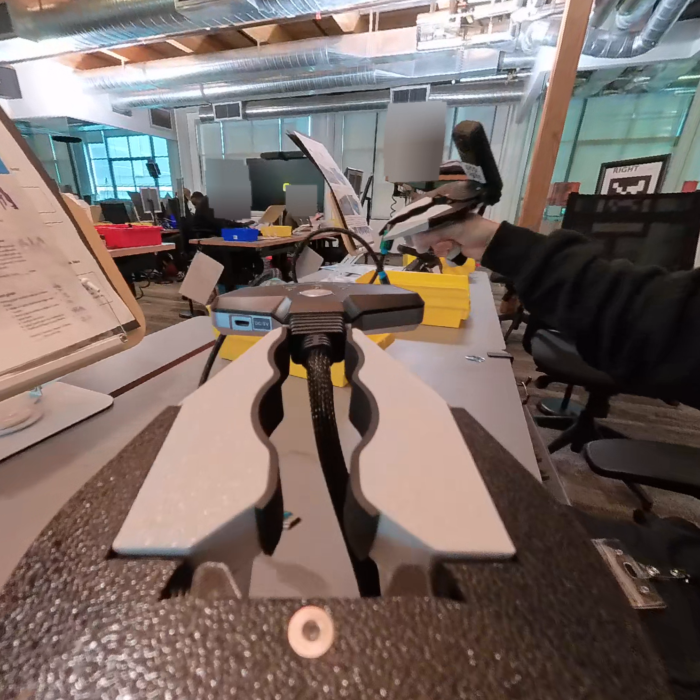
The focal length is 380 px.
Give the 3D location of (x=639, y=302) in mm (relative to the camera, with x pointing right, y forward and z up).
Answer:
(343, 498, 52)

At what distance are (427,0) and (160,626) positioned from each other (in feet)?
18.66

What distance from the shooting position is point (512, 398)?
23.87 inches

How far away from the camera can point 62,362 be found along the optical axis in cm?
39.8

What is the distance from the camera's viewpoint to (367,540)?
7.0 centimetres

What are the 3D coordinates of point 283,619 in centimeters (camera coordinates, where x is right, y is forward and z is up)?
(-0.9, 4.8, -3.7)

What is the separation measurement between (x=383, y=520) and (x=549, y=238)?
0.59m

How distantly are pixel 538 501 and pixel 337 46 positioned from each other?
6.47 m

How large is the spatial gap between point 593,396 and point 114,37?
17.613 feet

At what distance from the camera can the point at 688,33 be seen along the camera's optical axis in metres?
4.29

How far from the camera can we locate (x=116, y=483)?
6.9 centimetres

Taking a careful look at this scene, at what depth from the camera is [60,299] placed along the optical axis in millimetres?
440

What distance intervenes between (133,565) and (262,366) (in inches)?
2.41

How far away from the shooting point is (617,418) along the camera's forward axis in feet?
6.99

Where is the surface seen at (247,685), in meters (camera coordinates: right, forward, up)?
(-0.012, 0.042, -0.040)

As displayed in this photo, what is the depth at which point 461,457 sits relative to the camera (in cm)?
8.3

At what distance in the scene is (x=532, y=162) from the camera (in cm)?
365.8
